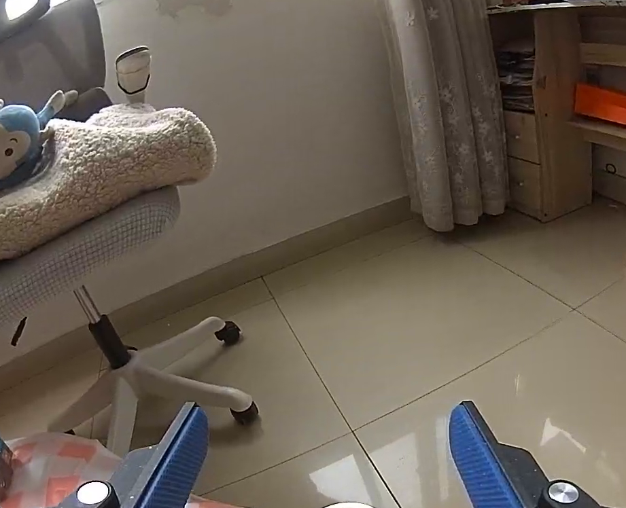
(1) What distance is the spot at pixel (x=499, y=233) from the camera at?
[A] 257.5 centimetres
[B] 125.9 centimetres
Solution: B
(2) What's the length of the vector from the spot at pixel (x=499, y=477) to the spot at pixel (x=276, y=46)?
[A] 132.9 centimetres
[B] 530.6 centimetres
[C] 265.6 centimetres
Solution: A
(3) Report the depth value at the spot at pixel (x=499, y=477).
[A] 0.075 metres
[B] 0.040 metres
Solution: A
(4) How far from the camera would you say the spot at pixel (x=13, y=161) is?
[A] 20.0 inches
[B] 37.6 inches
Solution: A
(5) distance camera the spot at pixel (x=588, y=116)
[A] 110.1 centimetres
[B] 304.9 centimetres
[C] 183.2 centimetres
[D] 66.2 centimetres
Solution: A
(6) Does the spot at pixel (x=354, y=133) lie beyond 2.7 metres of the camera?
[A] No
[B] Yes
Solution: A
